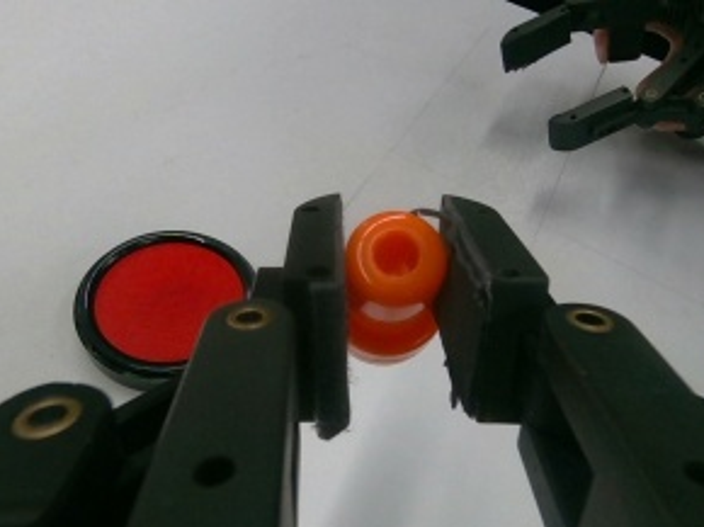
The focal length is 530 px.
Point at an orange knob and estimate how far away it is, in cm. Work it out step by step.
Location: (394, 246)
Edges: (395, 212), (395, 360)
Apparent size = 360 - 212 = 148 px
Actual size: about 3.1 cm
Depth = focal length * actual size / apparent size = 530 * 3.1 / 148 = 11.1 cm
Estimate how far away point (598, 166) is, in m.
0.327
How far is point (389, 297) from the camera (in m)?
0.102
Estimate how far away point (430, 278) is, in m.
0.102
